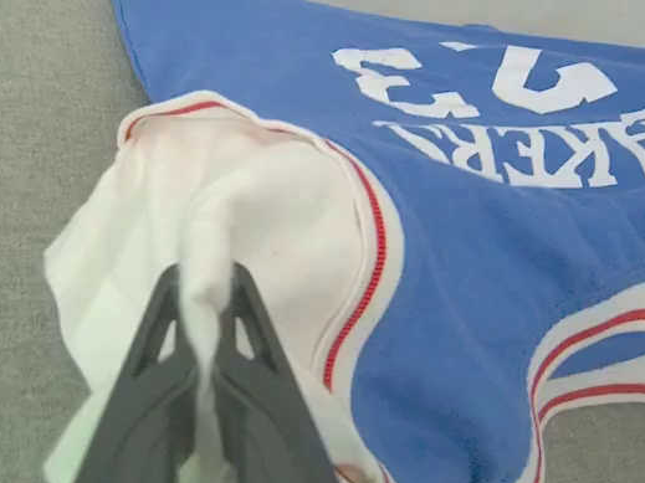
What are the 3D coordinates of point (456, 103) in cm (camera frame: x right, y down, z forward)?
(6.4, -6.7, 30.7)

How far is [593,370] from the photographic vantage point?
0.25 m

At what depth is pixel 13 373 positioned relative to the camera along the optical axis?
0.17 meters

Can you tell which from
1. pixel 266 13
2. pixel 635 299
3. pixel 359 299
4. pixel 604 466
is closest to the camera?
pixel 359 299

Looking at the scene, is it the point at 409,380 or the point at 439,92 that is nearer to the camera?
the point at 409,380

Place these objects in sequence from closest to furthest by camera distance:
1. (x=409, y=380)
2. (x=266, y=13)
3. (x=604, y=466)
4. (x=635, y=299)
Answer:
(x=409, y=380) < (x=635, y=299) < (x=604, y=466) < (x=266, y=13)

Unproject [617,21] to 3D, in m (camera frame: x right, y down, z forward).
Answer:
(0.322, -0.243, 0.715)

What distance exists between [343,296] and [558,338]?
0.12 metres

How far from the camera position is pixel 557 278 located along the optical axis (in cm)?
21.7

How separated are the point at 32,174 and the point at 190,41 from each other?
0.378 ft

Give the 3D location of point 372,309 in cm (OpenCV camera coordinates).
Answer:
(1.0, 1.5, 14.3)

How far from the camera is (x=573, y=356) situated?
0.777 feet

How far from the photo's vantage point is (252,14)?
0.33 meters

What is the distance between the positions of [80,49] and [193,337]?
22.9 centimetres

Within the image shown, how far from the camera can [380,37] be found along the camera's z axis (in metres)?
0.36

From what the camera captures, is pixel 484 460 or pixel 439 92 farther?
pixel 439 92

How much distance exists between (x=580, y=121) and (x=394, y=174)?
0.517ft

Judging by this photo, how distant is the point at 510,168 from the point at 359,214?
0.451ft

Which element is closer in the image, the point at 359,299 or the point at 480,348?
the point at 359,299

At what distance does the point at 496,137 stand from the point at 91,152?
0.17m

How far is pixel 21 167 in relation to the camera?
21.3 cm

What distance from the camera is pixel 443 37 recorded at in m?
0.37

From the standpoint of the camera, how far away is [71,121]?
0.24m
